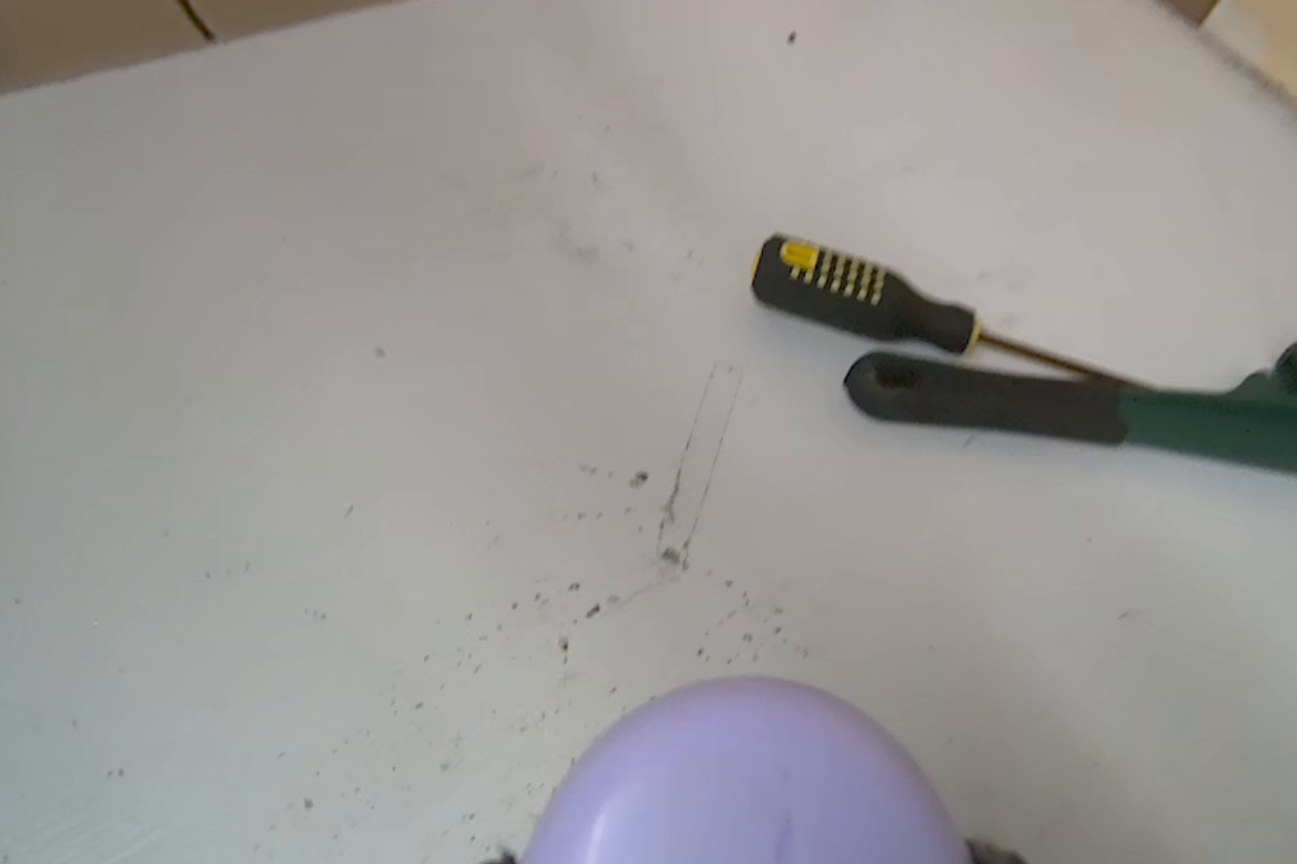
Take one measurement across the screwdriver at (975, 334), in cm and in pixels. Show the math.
Actual span ≈ 15.8 cm
Edges: (756, 264), (1132, 384)
Span in pixels = sqrt((1132 - 756)^2 + (384 - 264)^2) = 395 px
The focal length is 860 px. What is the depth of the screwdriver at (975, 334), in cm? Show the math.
Distance from the camera = focal length * actual span / span in pixels = 860 * 15.8 / 395 = 34.4 cm
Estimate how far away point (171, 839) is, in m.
0.235
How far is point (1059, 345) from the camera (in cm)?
36.6
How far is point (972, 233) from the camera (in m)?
0.400
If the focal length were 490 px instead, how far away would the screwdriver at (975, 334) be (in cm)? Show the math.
Distance from the camera = focal length * actual span / span in pixels = 490 * 15.8 / 395 = 19.6 cm
